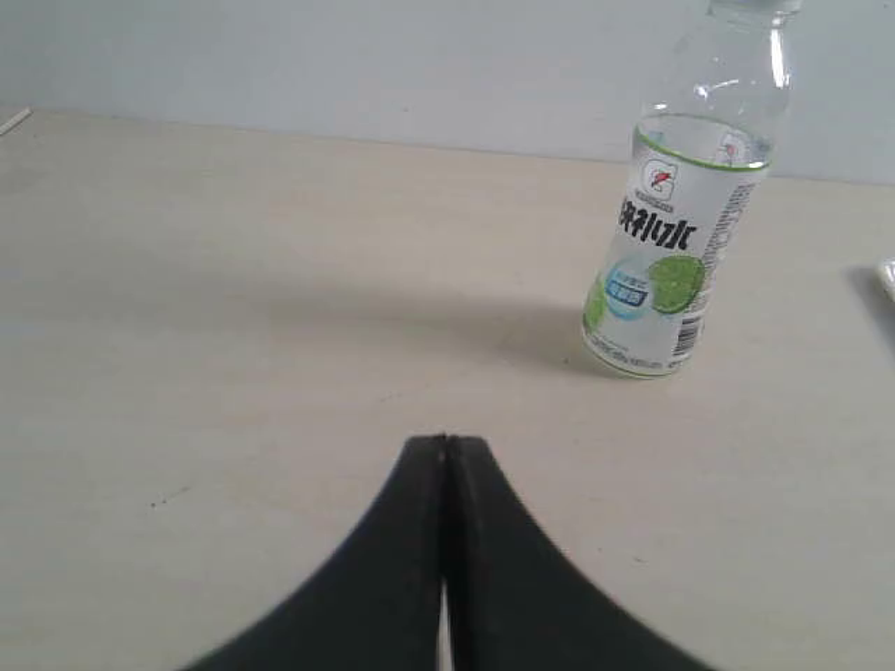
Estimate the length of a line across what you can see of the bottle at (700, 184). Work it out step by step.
Actual size ≈ 5.8 cm
Edge pixels: (632, 165), (750, 198)
Size in pixels = √((750 − 632)² + (198 − 165)²) = 123 px
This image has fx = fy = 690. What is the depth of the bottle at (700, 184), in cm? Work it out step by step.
Depth = focal length × actual size ÷ size in pixels = 690 × 5.8 ÷ 123 = 32.5 cm
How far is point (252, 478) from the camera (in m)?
0.322
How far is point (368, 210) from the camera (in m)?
0.543
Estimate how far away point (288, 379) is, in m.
0.378
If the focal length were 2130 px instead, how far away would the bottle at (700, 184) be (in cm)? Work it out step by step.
Depth = focal length × actual size ÷ size in pixels = 2130 × 5.8 ÷ 123 = 100.4 cm
